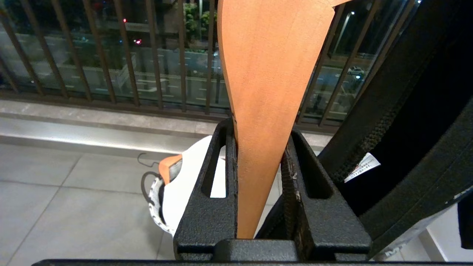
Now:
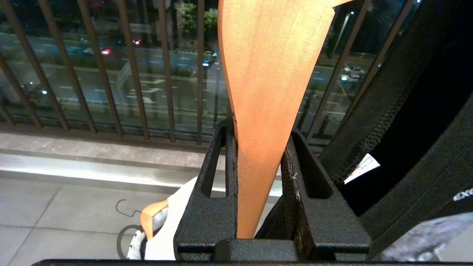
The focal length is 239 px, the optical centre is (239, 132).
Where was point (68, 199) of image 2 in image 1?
[89, 164]
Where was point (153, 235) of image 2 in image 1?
[170, 181]
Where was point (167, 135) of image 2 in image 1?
[179, 107]
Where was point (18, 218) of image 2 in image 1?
[47, 178]
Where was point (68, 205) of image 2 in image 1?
[90, 170]
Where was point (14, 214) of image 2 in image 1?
[44, 175]
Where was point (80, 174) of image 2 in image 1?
[99, 142]
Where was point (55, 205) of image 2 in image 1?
[78, 169]
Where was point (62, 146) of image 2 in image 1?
[86, 115]
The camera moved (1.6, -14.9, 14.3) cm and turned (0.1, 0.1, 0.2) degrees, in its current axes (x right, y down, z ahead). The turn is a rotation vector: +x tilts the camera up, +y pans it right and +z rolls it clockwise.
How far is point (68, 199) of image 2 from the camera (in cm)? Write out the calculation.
Match in image 1: (89, 164)
Lens distortion: small
Without the rotation = (89, 164) rotated by (-0.1, -0.1, -0.2) degrees = (88, 165)
Parallax in y = 165 − 199 = -34 px
Pixels from centre = 165 − 132 = 33 px
Depth = (focal length × move down − pixels from centre × move ahead) ÷ parallax = (239 × (-14.9) − 33 × 14.3) ÷ (-34) = (-3561.1 − 471.9) ÷ (-34) = -4033 ÷ (-34) = 118.6 cm
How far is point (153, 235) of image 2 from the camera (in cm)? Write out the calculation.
Match in image 1: (170, 181)
Lens distortion: small
Without the rotation = (170, 181) rotated by (-0.1, -0.1, -0.2) degrees = (170, 182)
Parallax in y = 182 − 235 = -53 px
Pixels from centre = 182 − 132 = 50 px
Depth = (focal length × move down − pixels from centre × move ahead) ÷ parallax = (239 × (-14.9) − 50 × 14.3) ÷ (-53) = (-3561.1 − 715) ÷ (-53) = -4276.1 ÷ (-53) = 80.7 cm
